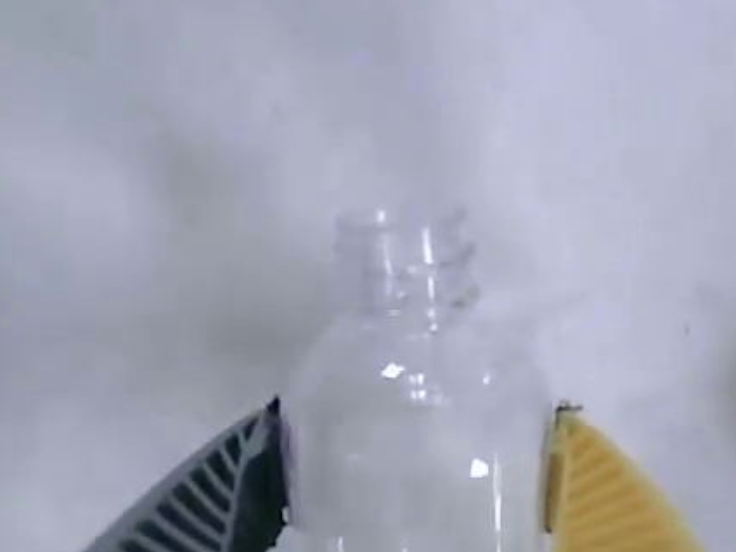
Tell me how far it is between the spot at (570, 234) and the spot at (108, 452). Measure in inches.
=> ~4.5 in
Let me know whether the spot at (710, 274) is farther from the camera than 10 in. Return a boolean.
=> false
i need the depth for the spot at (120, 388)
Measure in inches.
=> ~6.8 in
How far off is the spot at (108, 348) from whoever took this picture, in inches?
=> ~6.7 in
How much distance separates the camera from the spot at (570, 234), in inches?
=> ~6.3 in
